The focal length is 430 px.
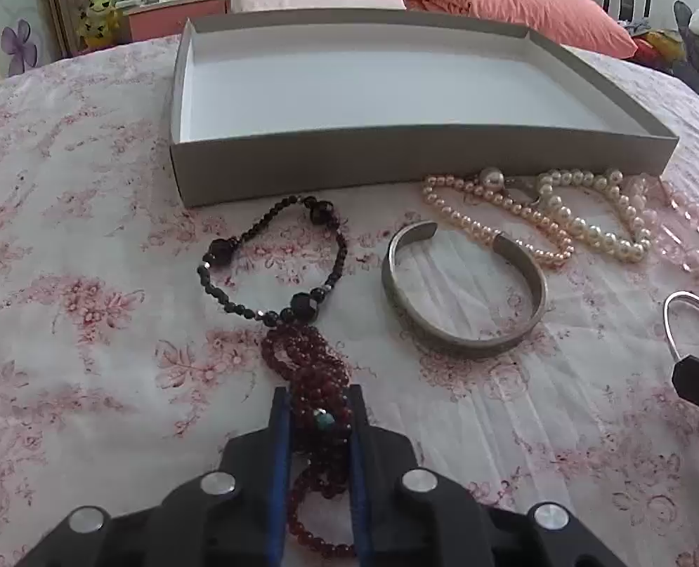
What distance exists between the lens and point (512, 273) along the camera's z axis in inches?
6.94

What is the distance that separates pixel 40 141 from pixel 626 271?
0.356 meters

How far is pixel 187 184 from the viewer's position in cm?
17.3

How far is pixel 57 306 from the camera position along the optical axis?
14.4 centimetres

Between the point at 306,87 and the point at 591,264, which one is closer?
the point at 591,264

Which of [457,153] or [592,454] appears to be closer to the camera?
[592,454]

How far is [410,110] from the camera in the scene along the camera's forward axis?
0.840ft

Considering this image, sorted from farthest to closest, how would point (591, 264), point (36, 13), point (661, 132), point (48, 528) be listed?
point (36, 13), point (661, 132), point (591, 264), point (48, 528)

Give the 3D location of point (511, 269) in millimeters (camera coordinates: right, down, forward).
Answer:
(70, -6, 178)

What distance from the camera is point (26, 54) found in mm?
1207

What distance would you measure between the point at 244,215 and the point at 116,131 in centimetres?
12.4

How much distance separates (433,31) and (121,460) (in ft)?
1.279

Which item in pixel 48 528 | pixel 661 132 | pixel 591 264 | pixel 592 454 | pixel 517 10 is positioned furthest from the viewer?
pixel 517 10

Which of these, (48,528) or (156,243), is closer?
(48,528)

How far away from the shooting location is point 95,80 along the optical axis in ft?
0.924

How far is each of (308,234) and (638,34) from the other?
260.4 cm

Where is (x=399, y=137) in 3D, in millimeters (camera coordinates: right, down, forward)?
(23, -64, 182)

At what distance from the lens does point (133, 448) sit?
11.5 centimetres

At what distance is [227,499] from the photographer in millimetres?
67

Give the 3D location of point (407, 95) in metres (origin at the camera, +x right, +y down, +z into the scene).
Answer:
(0.040, -0.127, 0.271)

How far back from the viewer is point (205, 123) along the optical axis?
23.0 centimetres

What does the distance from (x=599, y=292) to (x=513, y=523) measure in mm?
143

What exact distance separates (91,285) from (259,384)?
0.084 m
